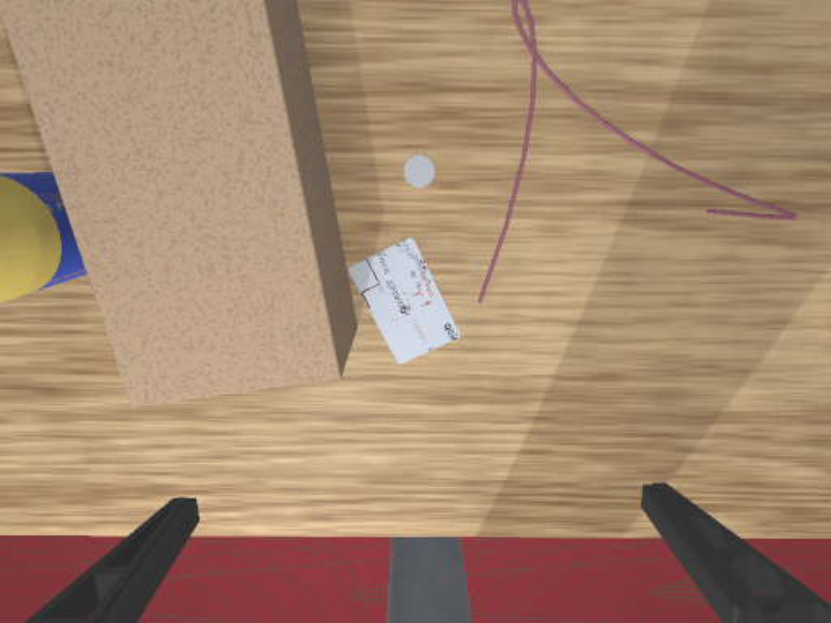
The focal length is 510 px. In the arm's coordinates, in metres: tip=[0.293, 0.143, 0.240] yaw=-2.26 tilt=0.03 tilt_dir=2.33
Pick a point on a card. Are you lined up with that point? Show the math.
Card: at (404, 300)
Where the gripper would land: (414, 269)
Error right in the picture: about -0.008 m
Error up in the picture: about -0.025 m
Picture right, in the arm's axes = (cos(yaw), sin(yaw)) = (cos(-2.26), sin(-2.26)) = (-0.636, -0.772)
Picture up, in the arm's axes = (-sin(yaw), cos(yaw)) = (0.772, -0.636)
Move = error right * picture right + error up * picture up = -0.008 * (-0.636, -0.772) + (-0.025) * (0.772, -0.636) = (-0.014, 0.022) m
Target = tip + move = (0.293, 0.143) + (-0.014, 0.022) = (0.279, 0.165) m
Length of the move = sqrt((-0.014)^2 + 0.022^2) = 0.026 m
Lined up (within 0.02 m)? 0.026 >= 0.02, so no
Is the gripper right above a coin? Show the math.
Coin: at (419, 171)
Where the gripper would land: (414, 269)
Error right in the picture: about 0.005 m
Error up in the picture: about 0.070 m
Picture right, in the arm's axes = (cos(yaw), sin(yaw)) = (cos(-2.26), sin(-2.26)) = (-0.636, -0.772)
Picture up, in the arm's axes = (-sin(yaw), cos(yaw)) = (0.772, -0.636)
Move = error right * picture right + error up * picture up = 0.005 * (-0.636, -0.772) + 0.070 * (0.772, -0.636) = (0.051, -0.048) m
Target = tip + move = (0.293, 0.143) + (0.051, -0.048) = (0.344, 0.095) m
Length of the move = sqrt(0.051^2 + (-0.048)^2) = 0.070 m
Lined up (within 0.02 m)? 0.070 >= 0.02, so no
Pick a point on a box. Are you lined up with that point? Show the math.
Box: at (192, 187)
Where the gripper would land: (414, 269)
Error right in the picture: about -0.115 m
Error up in the picture: about 0.066 m
Picture right, in the arm's axes = (cos(yaw), sin(yaw)) = (cos(-2.26), sin(-2.26)) = (-0.636, -0.772)
Picture up, in the arm's axes = (-sin(yaw), cos(yaw)) = (0.772, -0.636)
Move = error right * picture right + error up * picture up = -0.115 * (-0.636, -0.772) + 0.066 * (0.772, -0.636) = (0.124, 0.047) m
Target = tip + move = (0.293, 0.143) + (0.124, 0.047) = (0.417, 0.190) m
Length of the move = sqrt(0.124^2 + 0.047^2) = 0.133 m
Lined up (within 0.02 m)? 0.133 >= 0.02, so no
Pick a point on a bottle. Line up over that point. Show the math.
Bottle: at (34, 236)
Where the gripper would land: (414, 269)
Error right in the picture: about -0.190 m
Error up in the picture: about 0.045 m
Picture right, in the arm's axes = (cos(yaw), sin(yaw)) = (cos(-2.26), sin(-2.26)) = (-0.636, -0.772)
Picture up, in the arm's axes = (-sin(yaw), cos(yaw)) = (0.772, -0.636)
Move = error right * picture right + error up * picture up = -0.190 * (-0.636, -0.772) + 0.045 * (0.772, -0.636) = (0.156, 0.118) m
Target = tip + move = (0.293, 0.143) + (0.156, 0.118) = (0.449, 0.261) m
Length of the move = sqrt(0.156^2 + 0.118^2) = 0.196 m
Lined up to begin with (within 0.02 m)? 0.196 >= 0.02, so no
